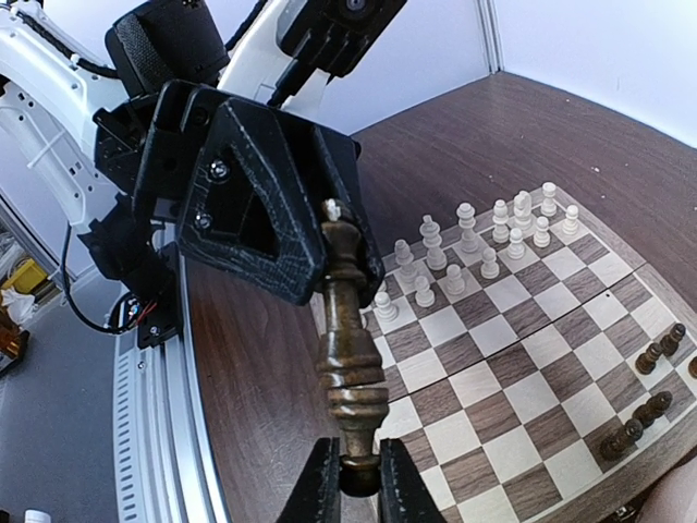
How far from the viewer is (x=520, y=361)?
0.24 metres

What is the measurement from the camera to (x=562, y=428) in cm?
19.8

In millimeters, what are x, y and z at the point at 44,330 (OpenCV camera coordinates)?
(-594, 138, 527)

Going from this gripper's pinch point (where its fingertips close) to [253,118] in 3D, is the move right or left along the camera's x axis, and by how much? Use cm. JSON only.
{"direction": "left", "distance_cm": 3.7}

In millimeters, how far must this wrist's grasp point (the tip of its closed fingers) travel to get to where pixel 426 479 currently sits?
151

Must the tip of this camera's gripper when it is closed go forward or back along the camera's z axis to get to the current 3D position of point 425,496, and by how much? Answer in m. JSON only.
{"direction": "back", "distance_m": 0.028}

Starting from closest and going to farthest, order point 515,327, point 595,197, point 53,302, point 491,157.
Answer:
point 515,327, point 595,197, point 491,157, point 53,302

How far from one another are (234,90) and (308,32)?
0.05m

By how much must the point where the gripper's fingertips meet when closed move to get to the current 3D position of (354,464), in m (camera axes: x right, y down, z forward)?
(-0.001, -0.005, -0.012)

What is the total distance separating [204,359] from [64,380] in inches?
10.93

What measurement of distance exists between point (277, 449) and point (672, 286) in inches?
15.11

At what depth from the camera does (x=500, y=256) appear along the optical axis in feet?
1.03

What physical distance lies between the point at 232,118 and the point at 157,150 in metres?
0.04

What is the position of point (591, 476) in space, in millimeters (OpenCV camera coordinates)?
(149, 136, 170)

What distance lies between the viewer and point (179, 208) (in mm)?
149

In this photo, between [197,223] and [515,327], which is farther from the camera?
[515,327]

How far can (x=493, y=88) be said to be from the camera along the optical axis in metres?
0.61

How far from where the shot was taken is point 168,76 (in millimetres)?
171

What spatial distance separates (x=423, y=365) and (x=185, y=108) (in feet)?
0.75

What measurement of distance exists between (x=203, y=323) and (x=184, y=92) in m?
0.34

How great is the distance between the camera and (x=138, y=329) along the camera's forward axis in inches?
16.58

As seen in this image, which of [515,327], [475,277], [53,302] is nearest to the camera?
[515,327]

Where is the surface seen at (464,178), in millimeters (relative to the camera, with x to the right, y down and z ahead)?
(141, -102, 449)

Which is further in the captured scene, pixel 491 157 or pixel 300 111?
pixel 491 157

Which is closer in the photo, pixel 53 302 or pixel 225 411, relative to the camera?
pixel 225 411

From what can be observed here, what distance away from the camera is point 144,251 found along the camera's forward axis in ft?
1.37

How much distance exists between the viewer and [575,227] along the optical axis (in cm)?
29.9
